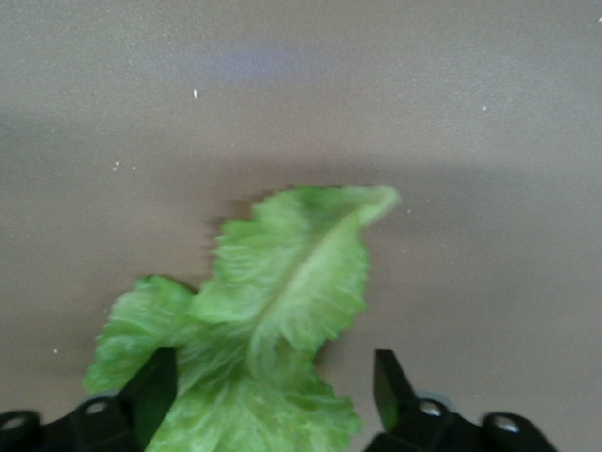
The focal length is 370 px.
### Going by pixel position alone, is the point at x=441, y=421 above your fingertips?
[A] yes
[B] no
B

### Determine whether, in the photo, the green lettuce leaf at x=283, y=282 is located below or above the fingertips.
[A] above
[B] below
A

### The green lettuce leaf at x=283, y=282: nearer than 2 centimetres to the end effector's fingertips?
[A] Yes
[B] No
B

